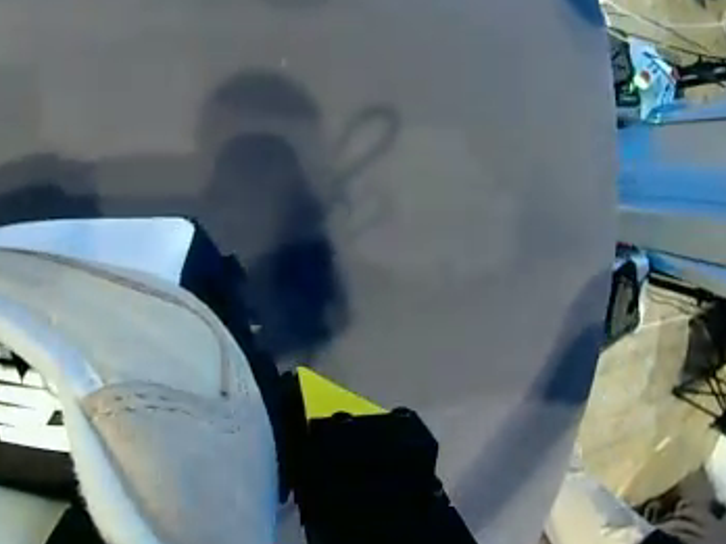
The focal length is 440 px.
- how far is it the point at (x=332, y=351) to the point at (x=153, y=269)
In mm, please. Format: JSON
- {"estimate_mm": 288}
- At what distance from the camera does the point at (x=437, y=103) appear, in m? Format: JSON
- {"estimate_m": 0.356}
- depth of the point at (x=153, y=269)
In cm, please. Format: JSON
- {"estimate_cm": 10.2}
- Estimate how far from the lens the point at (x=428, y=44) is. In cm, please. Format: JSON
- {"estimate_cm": 34.3}
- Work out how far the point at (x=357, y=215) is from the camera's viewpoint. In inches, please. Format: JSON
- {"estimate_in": 14.1}
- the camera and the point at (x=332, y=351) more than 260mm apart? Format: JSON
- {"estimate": true}
